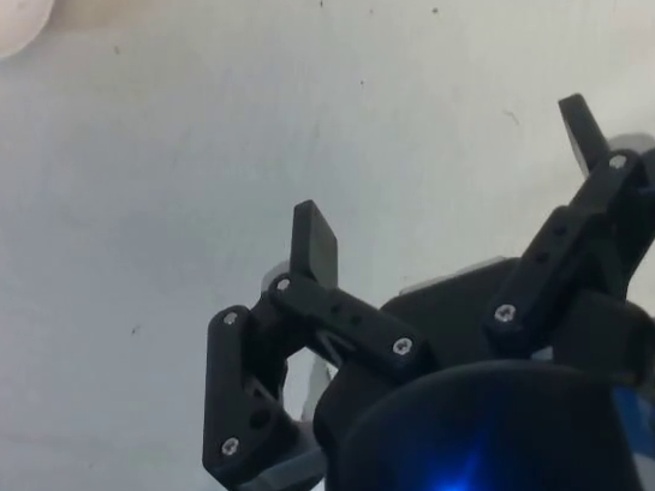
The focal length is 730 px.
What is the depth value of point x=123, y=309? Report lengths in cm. The camera sees point x=123, y=309 at a depth of 59.6 cm.
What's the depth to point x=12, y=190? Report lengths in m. From the lens, point x=12, y=190 is about 0.517 m away.
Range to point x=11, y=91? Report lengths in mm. Point x=11, y=91 is at a depth of 468 mm.
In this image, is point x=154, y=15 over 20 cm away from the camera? yes
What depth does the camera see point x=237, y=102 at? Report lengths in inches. Point x=237, y=102 is at a depth of 18.8 in.
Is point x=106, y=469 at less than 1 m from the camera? yes
